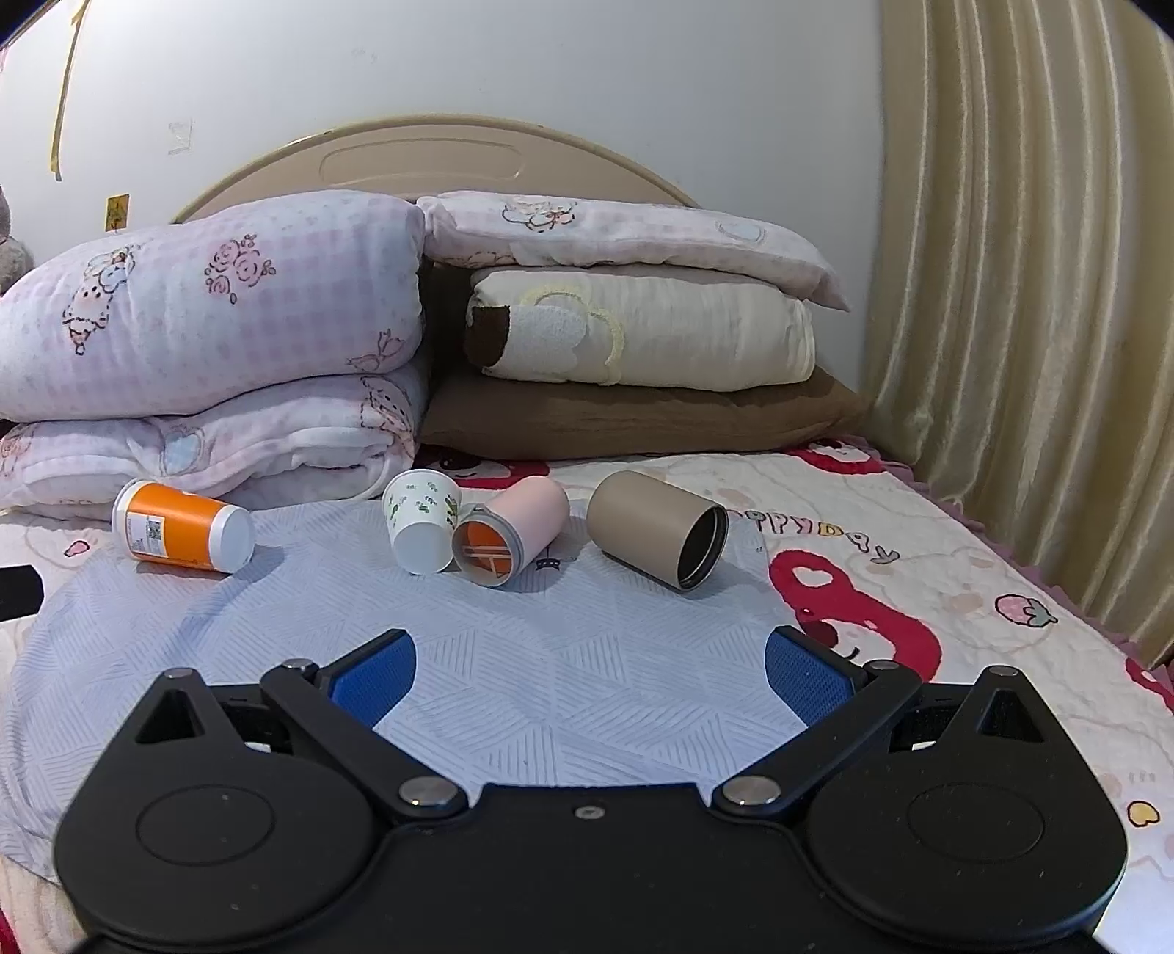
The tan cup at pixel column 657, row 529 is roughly 77 mm across.
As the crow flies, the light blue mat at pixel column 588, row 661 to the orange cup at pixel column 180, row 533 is 362 mm.
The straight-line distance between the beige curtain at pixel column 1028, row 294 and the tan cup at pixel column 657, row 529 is 917 mm.
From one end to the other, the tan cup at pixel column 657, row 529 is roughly 120 mm.
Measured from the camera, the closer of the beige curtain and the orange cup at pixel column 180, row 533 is the orange cup.
